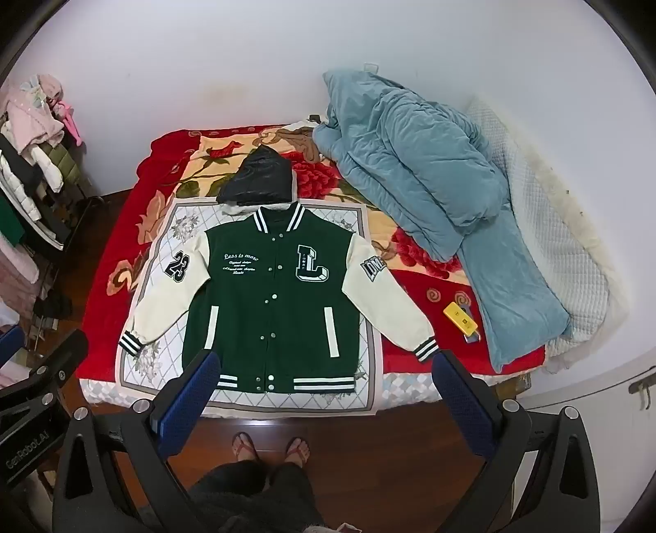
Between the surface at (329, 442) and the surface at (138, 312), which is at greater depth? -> surface at (329, 442)
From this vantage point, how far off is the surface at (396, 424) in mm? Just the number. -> 1093
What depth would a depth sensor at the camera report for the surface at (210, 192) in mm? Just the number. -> 1050
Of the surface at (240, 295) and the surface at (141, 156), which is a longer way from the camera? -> surface at (141, 156)
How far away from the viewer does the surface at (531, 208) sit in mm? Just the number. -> 920
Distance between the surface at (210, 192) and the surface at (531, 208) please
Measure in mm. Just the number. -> 1596
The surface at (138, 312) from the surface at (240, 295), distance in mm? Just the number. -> 402
